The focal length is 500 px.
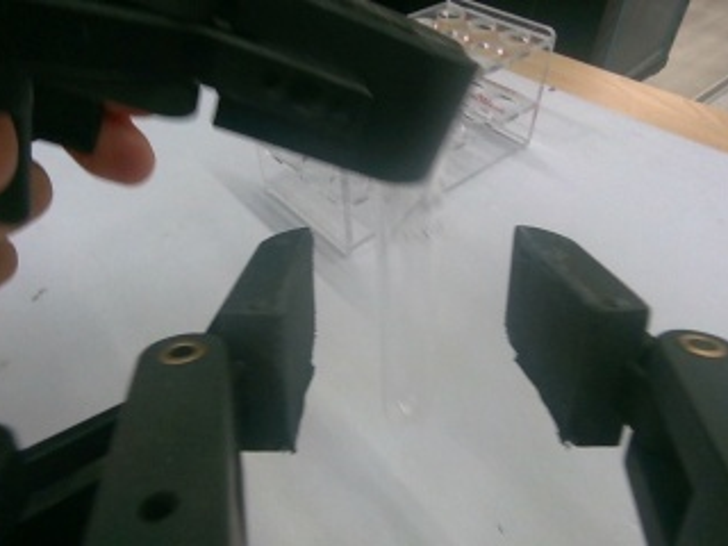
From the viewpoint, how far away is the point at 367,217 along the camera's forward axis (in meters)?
0.269

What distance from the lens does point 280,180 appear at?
0.972ft

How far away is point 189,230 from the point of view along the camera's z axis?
276 millimetres

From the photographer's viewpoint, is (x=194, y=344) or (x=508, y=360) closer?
(x=194, y=344)

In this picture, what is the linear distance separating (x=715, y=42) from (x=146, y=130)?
2.511 meters

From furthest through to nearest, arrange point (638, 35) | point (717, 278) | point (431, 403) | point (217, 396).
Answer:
point (638, 35) → point (717, 278) → point (431, 403) → point (217, 396)

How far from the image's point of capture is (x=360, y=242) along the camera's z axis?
0.262 meters

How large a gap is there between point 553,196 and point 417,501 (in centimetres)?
19.1

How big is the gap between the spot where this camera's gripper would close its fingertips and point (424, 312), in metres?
0.118

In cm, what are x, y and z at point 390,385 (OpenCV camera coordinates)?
(1.1, 4.6, 20.3)

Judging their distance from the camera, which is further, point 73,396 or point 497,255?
point 497,255

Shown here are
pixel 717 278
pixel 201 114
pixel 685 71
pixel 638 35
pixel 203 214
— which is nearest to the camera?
pixel 717 278

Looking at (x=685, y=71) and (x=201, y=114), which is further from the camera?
(x=685, y=71)

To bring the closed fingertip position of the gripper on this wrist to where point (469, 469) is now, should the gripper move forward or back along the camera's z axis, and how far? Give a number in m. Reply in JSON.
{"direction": "forward", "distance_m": 0.066}

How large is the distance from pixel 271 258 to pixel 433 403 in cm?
12.6

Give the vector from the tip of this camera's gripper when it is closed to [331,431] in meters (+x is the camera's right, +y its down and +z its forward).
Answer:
(-0.024, 0.054, 0.079)

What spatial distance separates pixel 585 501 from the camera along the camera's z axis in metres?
0.169

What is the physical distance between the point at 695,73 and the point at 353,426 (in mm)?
2234

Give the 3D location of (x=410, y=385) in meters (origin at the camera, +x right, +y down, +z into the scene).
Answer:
(0.019, 0.046, 0.203)

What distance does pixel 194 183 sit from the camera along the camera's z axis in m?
0.306

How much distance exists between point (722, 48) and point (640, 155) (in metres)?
2.294

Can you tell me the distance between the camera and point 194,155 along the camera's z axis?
0.327m

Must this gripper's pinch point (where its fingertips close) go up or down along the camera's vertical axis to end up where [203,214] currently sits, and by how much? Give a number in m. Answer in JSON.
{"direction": "up", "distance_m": 0.040}

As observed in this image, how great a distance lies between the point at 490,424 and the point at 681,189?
0.199 m

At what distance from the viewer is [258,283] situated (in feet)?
0.275

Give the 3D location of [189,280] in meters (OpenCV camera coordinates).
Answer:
(-0.087, 0.004, 0.249)

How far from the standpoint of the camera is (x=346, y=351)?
0.709ft
